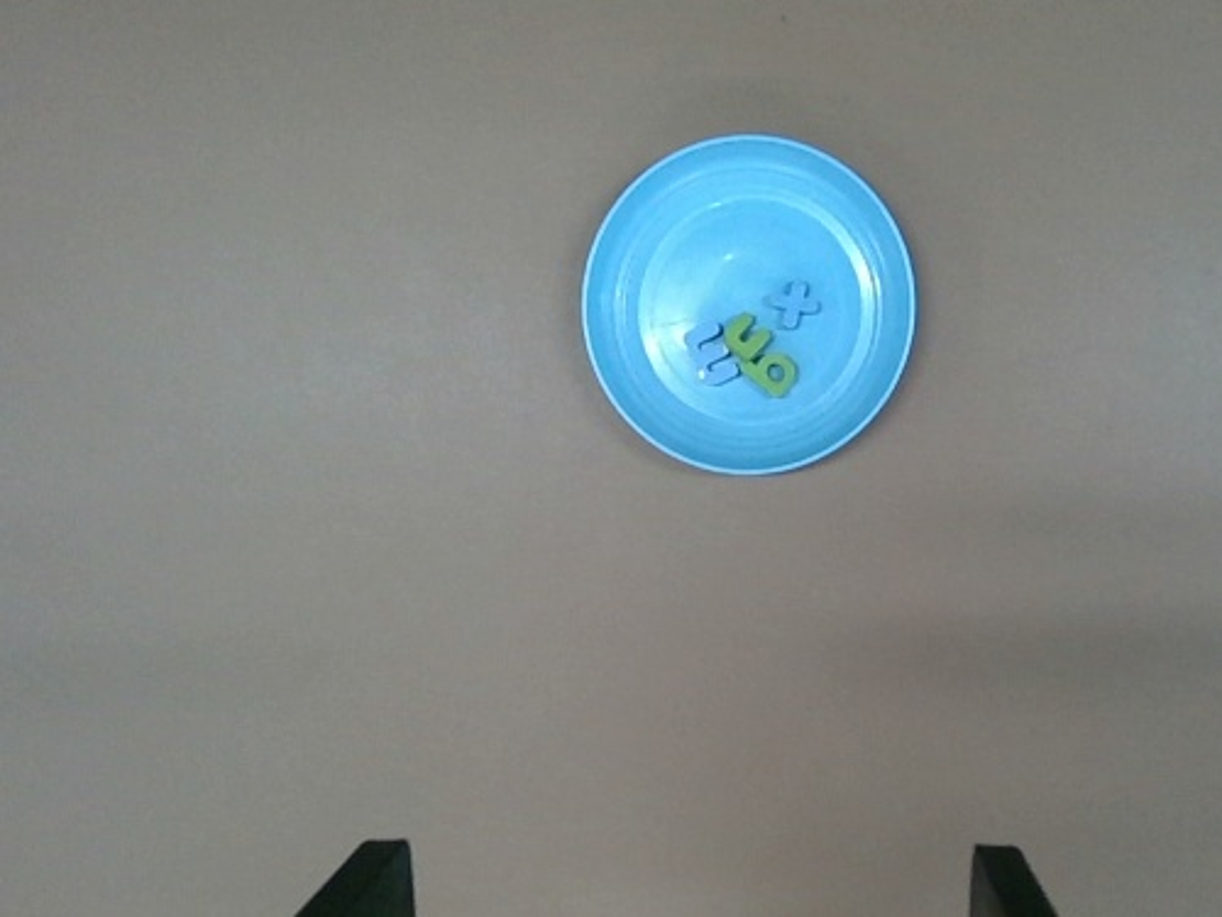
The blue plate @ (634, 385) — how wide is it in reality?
19.9 cm.
